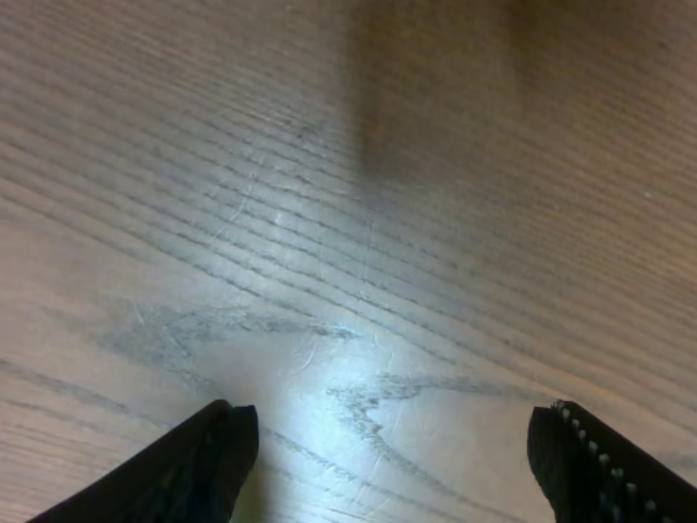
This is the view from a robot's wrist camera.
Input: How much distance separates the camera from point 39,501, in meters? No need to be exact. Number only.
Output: 0.25
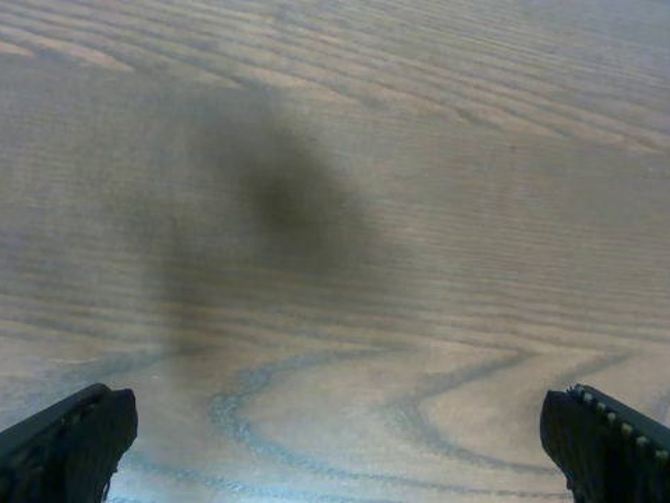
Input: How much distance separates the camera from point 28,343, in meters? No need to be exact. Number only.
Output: 0.25
